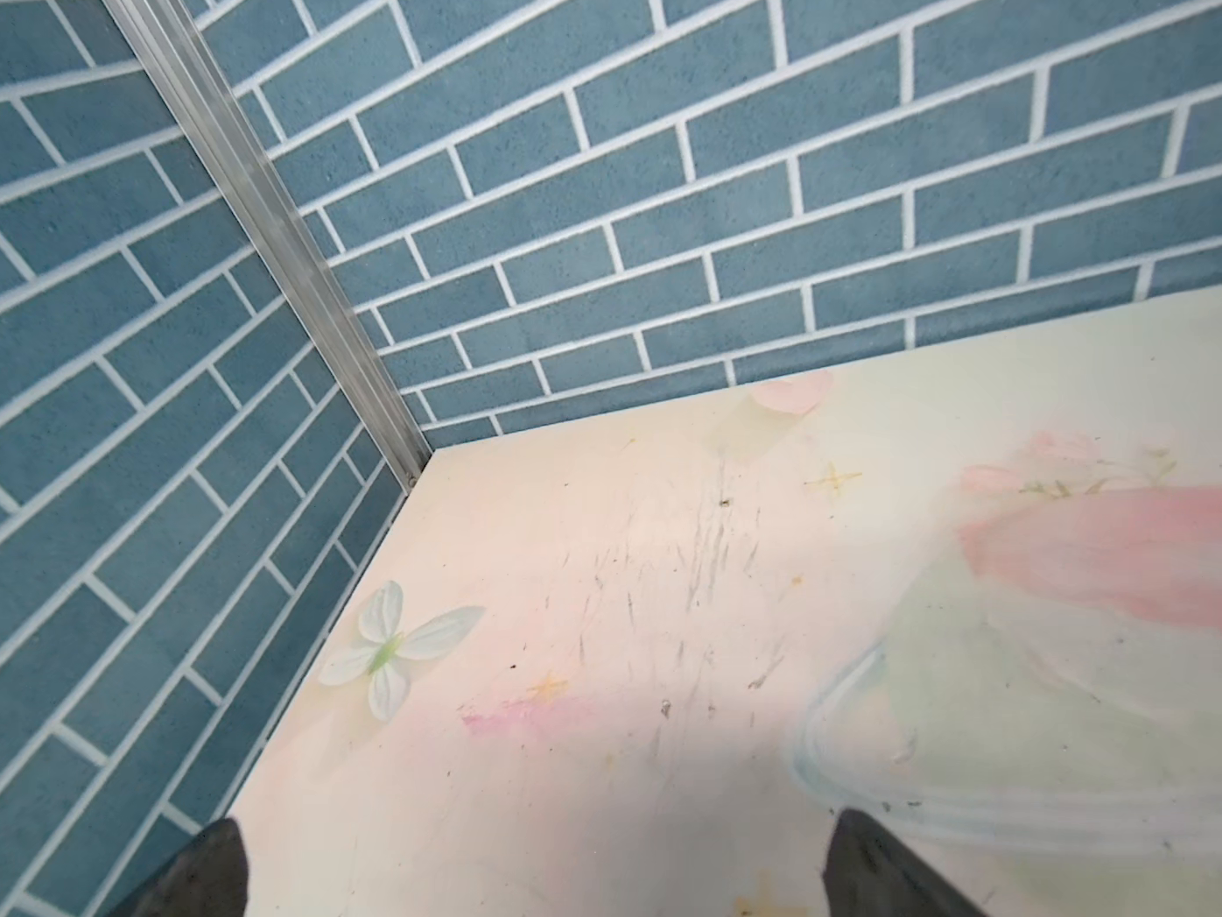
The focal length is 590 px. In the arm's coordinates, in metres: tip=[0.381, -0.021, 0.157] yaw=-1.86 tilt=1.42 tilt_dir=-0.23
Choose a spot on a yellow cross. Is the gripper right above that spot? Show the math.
Yellow cross: at (761, 908)
Going straight down, the gripper lands: below the picture
Gap right in the picture ≈ 0.031 m
Gap up in the picture ≈ 0.043 m
Picture right, in the arm's axes = (cos(yaw), sin(yaw)) = (cos(-1.86), sin(-1.86)) = (-0.285, -0.958)
Picture up, in the arm's axes = (-sin(yaw), cos(yaw)) = (0.958, -0.285)
Move = gap right × picture right + gap up × picture up = 0.031 × (-0.285, -0.958) + 0.043 × (0.958, -0.285) = (0.032, -0.042) m
Target = tip + move = (0.381, -0.021) + (0.032, -0.042) = (0.413, -0.063) m
Length of the move = √(0.032² + (-0.042)²) = 0.053 m
Lined up (within 0.02 m)? 0.053 ≥ 0.02, so no
